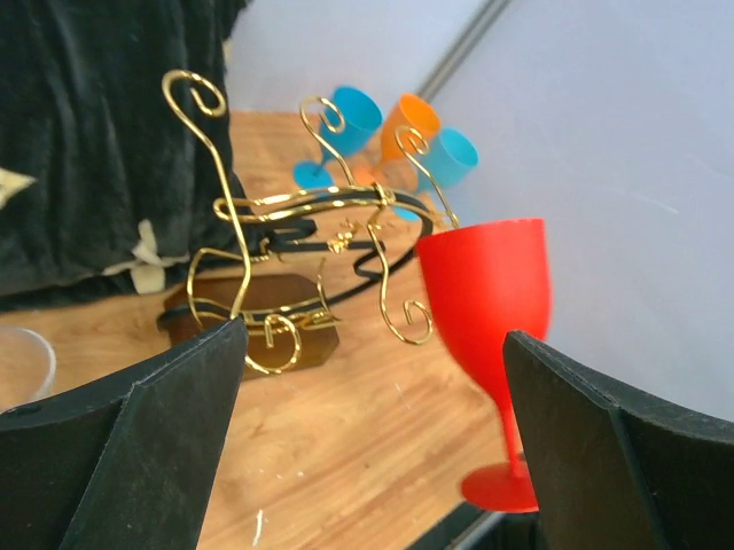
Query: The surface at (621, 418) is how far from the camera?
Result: 3.1 inches
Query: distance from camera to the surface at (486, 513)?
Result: 24.6 inches
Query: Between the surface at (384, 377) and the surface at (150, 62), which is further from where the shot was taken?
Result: the surface at (384, 377)
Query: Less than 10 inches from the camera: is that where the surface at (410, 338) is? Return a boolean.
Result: false
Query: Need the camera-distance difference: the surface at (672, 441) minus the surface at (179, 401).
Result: -1.5 inches
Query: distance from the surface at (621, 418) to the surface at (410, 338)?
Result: 25.0 inches
